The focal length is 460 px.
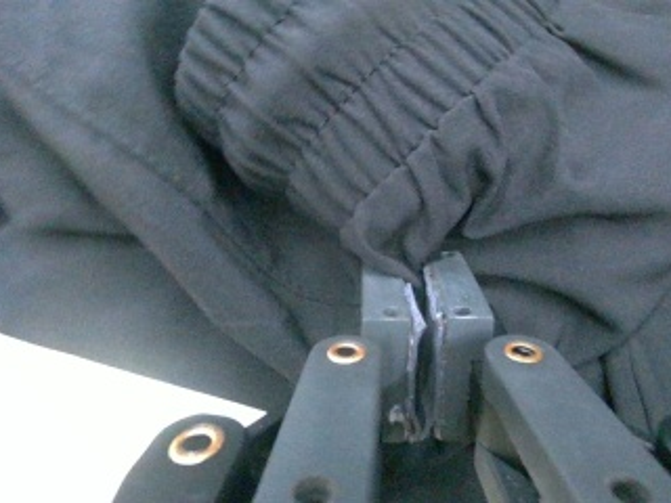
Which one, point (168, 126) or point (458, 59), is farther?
point (168, 126)

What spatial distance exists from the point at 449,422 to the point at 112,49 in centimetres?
12.7

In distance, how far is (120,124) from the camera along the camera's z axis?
0.122 meters

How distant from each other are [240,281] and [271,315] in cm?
1.2

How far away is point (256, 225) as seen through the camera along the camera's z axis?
127 mm

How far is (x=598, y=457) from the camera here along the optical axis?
0.048m

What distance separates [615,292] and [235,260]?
0.101 m

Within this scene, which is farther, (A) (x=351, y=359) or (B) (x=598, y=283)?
(B) (x=598, y=283)

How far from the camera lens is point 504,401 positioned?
64mm

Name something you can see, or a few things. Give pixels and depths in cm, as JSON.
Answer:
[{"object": "elastic waistband", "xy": [340, 95], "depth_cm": 9.3}]

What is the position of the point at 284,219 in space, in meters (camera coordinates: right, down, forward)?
(-0.014, -0.009, 0.125)

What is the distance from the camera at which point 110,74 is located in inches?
4.87

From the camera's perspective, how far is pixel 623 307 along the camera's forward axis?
116 millimetres

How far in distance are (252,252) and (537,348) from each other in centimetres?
7.7

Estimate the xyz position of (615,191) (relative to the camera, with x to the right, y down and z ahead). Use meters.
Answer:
(0.070, -0.015, 0.109)

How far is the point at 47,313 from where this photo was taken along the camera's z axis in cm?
13.7

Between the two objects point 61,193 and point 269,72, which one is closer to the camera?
point 269,72

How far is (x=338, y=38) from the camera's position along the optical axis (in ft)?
0.292
